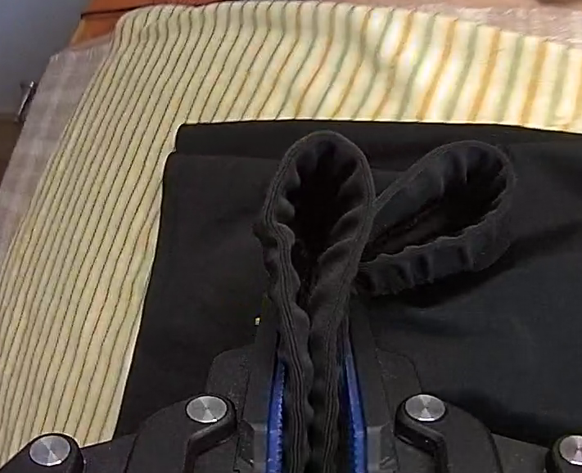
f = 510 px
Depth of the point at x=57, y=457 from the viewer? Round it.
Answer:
3 in
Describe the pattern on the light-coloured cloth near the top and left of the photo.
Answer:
The pale yellow cloth has rows of narrow stripes, some dark and some orange or green.
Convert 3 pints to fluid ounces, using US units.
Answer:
48 fluid ounces
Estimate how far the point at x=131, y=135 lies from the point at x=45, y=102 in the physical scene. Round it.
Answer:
5 in
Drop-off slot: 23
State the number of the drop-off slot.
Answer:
Slot 23
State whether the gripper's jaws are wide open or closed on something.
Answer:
The jaws are closed on a piece of dark gathered fabric.
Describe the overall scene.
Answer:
A gripper is pinching a dark, gathered band of fabric that forms two loops. Black cloth lies flat beneath it, on top of a pale yellow striped cloth. A checked fabric shows along the left edge.
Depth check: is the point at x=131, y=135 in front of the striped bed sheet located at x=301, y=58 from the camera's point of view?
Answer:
no
